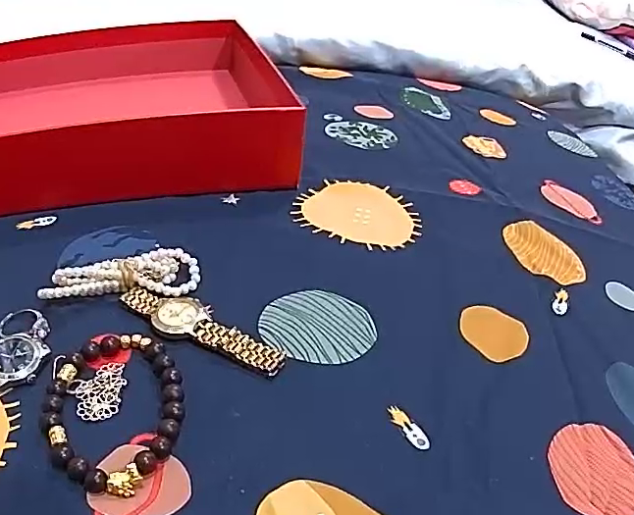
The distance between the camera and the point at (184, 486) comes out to 18 cm.
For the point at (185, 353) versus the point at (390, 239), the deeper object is the point at (390, 239).
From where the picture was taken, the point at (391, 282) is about 28 cm away.
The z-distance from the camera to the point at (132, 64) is 50 cm.
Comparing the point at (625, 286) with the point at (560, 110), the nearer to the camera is the point at (625, 286).
